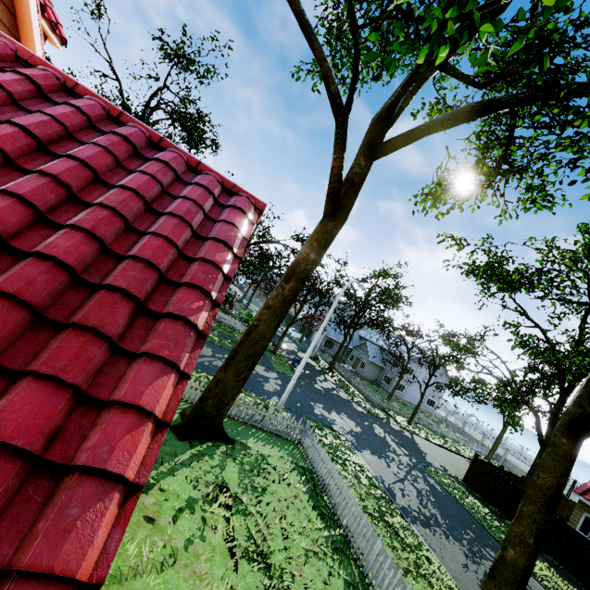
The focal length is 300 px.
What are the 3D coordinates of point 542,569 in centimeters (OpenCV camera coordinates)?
(1208, 1338, 1449)

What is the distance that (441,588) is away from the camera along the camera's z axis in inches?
369

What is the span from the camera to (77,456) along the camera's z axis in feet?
6.13

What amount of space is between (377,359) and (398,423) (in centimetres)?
1939

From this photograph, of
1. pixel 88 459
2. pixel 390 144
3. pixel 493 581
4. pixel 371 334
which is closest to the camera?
pixel 88 459

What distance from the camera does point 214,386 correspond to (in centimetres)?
1018

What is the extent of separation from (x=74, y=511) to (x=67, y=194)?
8.81 feet

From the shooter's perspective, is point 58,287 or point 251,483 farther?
point 251,483

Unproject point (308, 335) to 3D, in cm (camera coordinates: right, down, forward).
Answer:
(292, 856, 6258)

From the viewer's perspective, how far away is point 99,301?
244cm

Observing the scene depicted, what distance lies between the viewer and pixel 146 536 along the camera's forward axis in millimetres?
5886

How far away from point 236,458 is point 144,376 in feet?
30.1

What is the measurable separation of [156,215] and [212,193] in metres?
0.97

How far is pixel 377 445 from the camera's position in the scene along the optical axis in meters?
20.0

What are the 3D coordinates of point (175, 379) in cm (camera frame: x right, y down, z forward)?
(-100, 70, 248)

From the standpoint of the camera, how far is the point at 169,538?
6.09m

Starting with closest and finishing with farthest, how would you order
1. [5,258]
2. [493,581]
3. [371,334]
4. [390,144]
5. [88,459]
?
[88,459] → [5,258] → [493,581] → [390,144] → [371,334]

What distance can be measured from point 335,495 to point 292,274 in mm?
8492

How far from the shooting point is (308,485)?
1080 cm

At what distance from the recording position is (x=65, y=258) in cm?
245

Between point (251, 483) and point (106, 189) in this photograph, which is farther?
point (251, 483)

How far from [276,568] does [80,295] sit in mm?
7665

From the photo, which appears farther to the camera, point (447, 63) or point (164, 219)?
point (447, 63)
